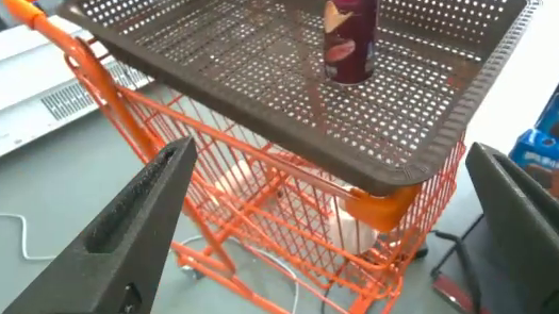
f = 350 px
<question>How far is the surface at (316, 26) located from the brown basket near (430, 157) (centimetres)? Reply in plain English.</question>
<answer>A string stretched from the surface at (316, 26) to the brown basket near (430, 157) would measure 36 cm.</answer>
<question>If I drew a straight line from the surface at (270, 31) to the surface at (409, 122), how long would it be (centimetres)? Reply in plain English.</question>
<answer>The distance from the surface at (270, 31) to the surface at (409, 122) is 28 cm.</answer>
<question>Which one is closer up, the surface at (270, 31) or the brown basket near (430, 157)? Reply in plain English.</question>
<answer>Out of the surface at (270, 31) and the brown basket near (430, 157), closest to the camera is the brown basket near (430, 157).</answer>
<question>The surface at (306, 287) or the surface at (396, 53): which one is nearer the camera? Reply in plain English.</question>
<answer>Of the surface at (396, 53) and the surface at (306, 287), the one nearer the lens is the surface at (396, 53).</answer>
